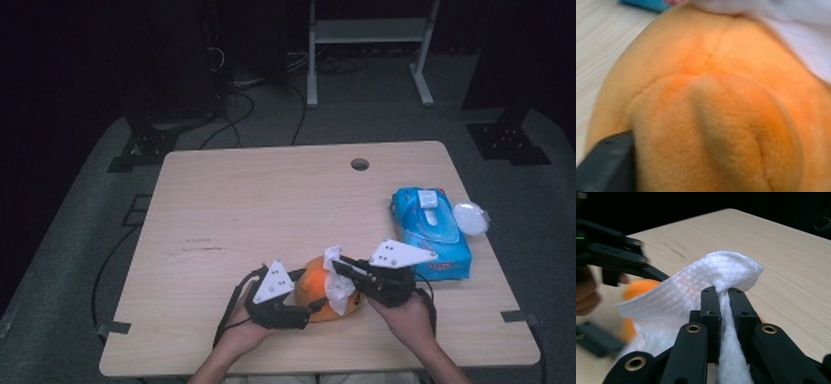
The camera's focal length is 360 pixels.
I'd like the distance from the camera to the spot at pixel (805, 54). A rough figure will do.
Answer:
4in.
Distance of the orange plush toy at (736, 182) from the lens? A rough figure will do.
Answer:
3in.
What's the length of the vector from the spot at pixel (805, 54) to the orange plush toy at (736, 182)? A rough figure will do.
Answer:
2in.
